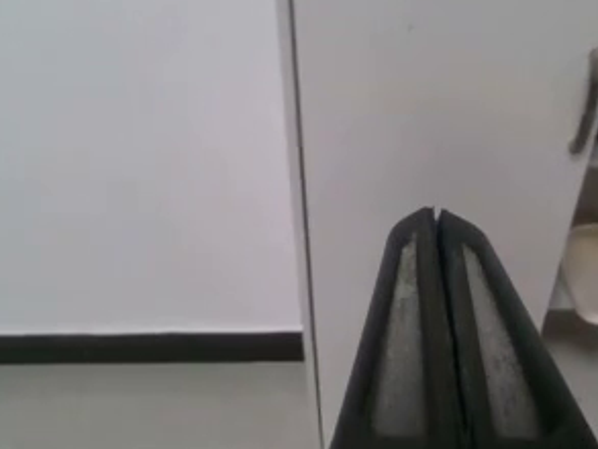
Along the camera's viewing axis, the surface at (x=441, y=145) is 22.6 inches out.
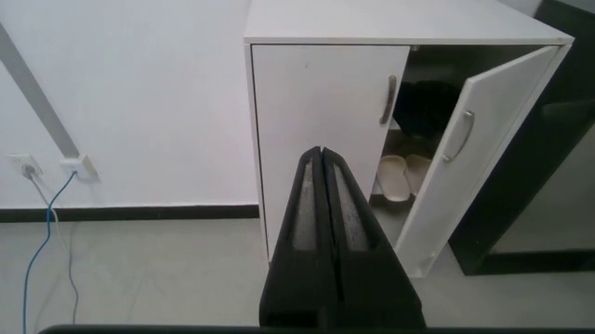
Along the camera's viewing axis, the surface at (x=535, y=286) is 42.4 inches out.
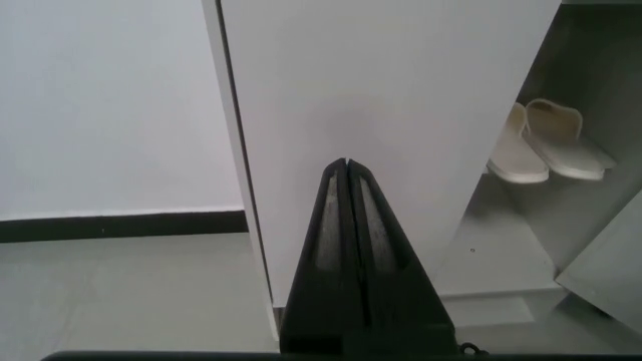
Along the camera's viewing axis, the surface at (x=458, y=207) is 15.5 inches out.
